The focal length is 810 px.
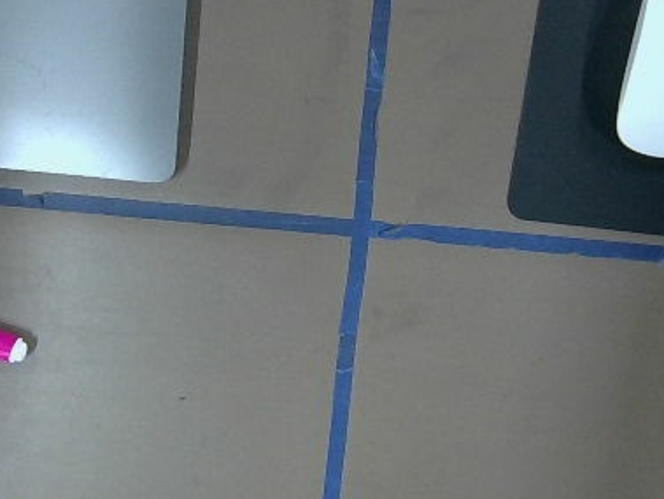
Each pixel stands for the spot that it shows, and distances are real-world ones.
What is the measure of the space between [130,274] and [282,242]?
0.292ft

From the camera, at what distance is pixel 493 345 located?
478mm

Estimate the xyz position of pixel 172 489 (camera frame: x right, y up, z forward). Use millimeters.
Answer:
(-96, -145, 481)

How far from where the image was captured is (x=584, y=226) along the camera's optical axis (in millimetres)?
470

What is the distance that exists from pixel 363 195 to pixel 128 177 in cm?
13.1

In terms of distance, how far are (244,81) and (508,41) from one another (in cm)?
14.6

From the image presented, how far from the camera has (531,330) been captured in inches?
18.80

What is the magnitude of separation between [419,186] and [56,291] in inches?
8.47

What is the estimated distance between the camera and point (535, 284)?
473 mm

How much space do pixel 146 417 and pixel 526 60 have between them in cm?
29.7

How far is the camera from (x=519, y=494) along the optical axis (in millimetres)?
495

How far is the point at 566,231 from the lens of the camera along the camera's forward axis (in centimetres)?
46.9

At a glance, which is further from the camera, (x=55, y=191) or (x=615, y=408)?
(x=615, y=408)

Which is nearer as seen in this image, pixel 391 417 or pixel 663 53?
pixel 663 53

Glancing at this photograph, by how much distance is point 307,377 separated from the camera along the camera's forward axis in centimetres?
47.4

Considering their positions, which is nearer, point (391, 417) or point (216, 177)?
point (216, 177)

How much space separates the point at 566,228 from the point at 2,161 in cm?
31.8

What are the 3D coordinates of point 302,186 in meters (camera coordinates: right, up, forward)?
(-0.017, 0.035, 0.455)

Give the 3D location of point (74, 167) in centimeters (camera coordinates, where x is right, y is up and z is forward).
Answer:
(-14.1, 4.5, 44.0)

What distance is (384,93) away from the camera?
0.449m

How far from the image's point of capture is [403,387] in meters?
0.479
